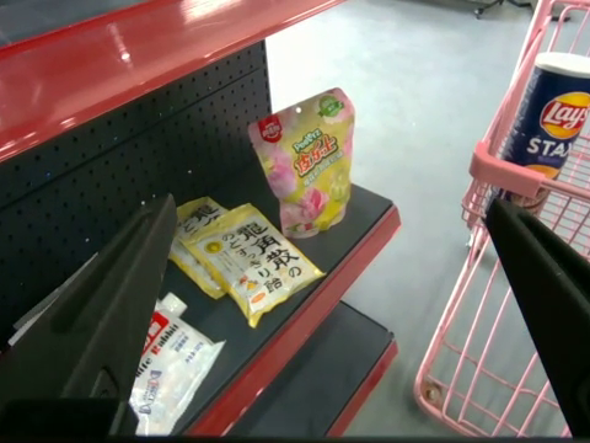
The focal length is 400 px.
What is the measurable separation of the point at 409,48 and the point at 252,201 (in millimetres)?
2221

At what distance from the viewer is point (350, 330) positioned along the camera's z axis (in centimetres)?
95.9

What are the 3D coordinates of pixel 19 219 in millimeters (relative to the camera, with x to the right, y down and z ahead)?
(-357, -2, 527)

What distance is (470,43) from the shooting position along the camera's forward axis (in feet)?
8.329

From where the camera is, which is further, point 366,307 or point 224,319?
point 366,307

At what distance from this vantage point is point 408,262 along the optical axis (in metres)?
1.250

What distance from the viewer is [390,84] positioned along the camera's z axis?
7.094 feet

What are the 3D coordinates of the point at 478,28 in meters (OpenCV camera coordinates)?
(1.254, -1.311, 2.721)

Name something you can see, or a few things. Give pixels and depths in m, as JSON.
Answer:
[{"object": "blue can", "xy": [551, 116], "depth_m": 0.414}]

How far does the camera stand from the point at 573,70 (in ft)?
1.266

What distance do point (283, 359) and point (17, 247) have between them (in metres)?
0.383

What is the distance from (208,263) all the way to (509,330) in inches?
34.20

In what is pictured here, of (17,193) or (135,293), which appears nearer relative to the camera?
(135,293)

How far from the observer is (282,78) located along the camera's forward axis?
7.553ft

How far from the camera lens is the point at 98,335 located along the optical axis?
7.8 centimetres

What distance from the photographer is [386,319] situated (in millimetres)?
1108

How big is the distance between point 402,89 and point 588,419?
223.2cm

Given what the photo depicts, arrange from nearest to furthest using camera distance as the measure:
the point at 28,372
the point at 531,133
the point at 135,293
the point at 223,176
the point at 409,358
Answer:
the point at 28,372 < the point at 135,293 < the point at 531,133 < the point at 223,176 < the point at 409,358
